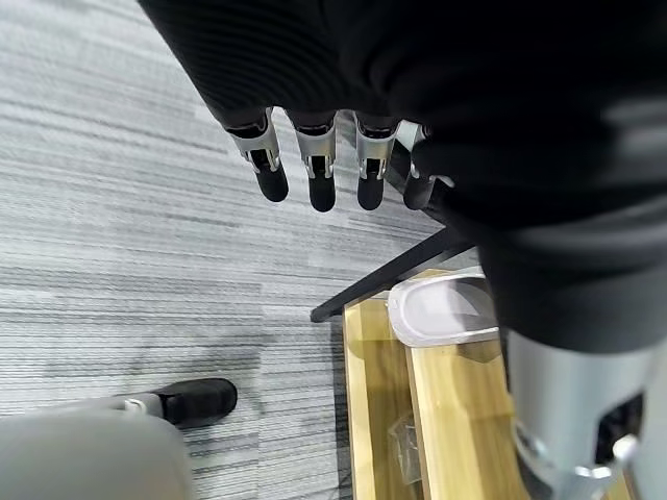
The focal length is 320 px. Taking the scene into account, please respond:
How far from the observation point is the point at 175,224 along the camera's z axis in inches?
24.39

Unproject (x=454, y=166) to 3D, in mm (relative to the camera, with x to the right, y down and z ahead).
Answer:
(21, -19, 60)

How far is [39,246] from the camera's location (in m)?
0.53

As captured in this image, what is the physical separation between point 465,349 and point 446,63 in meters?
0.38

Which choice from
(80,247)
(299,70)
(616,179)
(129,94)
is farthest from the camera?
(129,94)

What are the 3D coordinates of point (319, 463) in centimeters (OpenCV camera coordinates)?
(-3.9, 35.4, 59.5)

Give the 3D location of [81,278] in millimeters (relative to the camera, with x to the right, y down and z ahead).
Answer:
(-425, 16, 538)

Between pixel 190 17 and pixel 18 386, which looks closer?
pixel 190 17

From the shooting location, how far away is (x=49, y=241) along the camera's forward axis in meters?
0.54

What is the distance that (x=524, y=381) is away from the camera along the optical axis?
68 millimetres

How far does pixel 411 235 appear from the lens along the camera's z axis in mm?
892

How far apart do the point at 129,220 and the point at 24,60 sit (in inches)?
14.42

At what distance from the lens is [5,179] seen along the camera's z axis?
0.53m

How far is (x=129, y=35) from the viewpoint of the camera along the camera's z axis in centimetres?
70.1

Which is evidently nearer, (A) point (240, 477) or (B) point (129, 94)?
(A) point (240, 477)

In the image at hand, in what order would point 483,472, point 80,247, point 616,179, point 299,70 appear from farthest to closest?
point 80,247 > point 483,472 > point 299,70 > point 616,179

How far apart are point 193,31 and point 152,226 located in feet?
2.04

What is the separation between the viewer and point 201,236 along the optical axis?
0.63m

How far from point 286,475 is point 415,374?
37.4 centimetres

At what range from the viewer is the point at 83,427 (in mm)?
191

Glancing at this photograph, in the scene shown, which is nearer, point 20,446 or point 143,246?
point 20,446

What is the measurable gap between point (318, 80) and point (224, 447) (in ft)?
1.99

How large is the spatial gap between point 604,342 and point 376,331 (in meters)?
0.55
